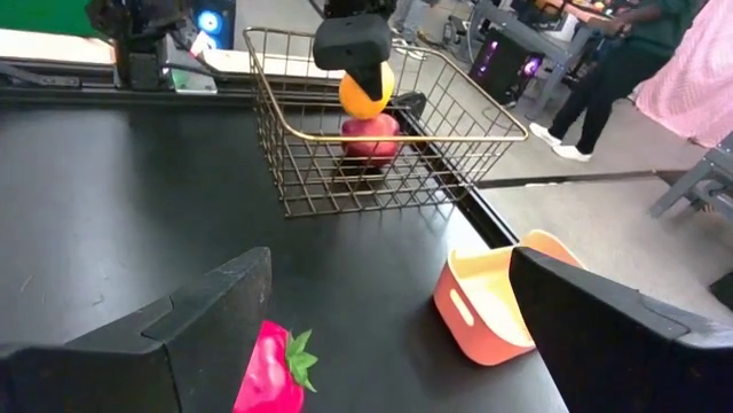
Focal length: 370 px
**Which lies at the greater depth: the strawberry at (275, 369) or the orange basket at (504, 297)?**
The orange basket

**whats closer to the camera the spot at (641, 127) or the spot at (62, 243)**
The spot at (62, 243)

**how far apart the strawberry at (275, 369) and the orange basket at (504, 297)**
26.7 cm

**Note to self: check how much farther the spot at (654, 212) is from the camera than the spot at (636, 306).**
243.8 cm

